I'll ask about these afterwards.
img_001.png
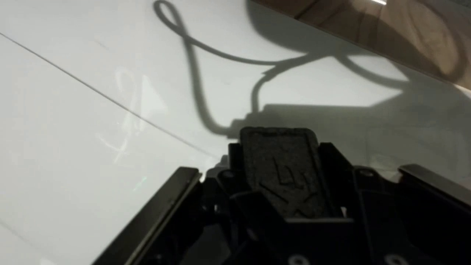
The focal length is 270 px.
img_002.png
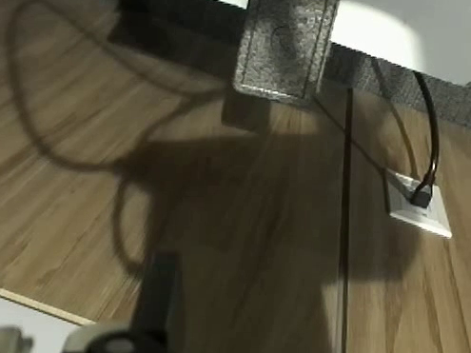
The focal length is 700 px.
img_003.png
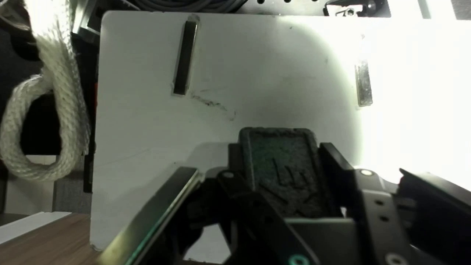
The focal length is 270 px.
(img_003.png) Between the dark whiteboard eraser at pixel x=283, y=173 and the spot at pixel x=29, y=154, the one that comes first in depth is the dark whiteboard eraser at pixel x=283, y=173.
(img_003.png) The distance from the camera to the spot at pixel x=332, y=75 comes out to 21cm.
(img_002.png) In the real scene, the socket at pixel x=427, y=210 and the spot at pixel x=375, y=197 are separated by 7cm, point to point.
